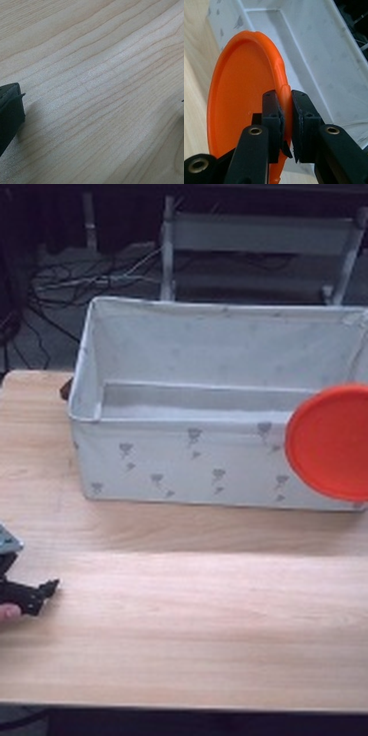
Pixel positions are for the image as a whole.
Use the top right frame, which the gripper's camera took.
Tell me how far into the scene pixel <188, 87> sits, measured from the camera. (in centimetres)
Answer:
39.5 cm
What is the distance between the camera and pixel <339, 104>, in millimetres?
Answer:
523 mm
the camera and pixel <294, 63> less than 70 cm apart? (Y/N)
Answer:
Y
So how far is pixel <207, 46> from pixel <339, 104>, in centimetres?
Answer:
42.3 cm
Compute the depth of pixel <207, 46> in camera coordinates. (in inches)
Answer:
17.6 in
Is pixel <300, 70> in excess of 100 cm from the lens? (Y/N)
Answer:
N
